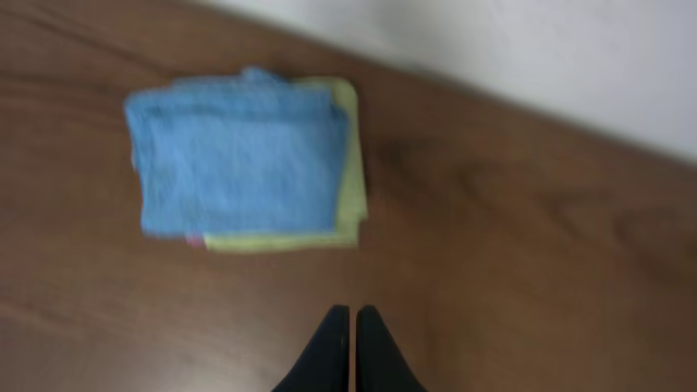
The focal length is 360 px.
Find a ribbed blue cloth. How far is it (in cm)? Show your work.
Pixel: (237, 136)
Edges: (133, 154), (345, 149)
Apparent span = √((345 − 133)² + (154 − 149)²) = 212 px
Actual span ≈ 17.5 cm
Depth = focal length × actual span / apparent span = 360 × 17.5 / 212 = 29.7 cm
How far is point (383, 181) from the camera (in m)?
0.39
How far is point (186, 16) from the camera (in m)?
0.39
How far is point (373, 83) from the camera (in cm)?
40.4
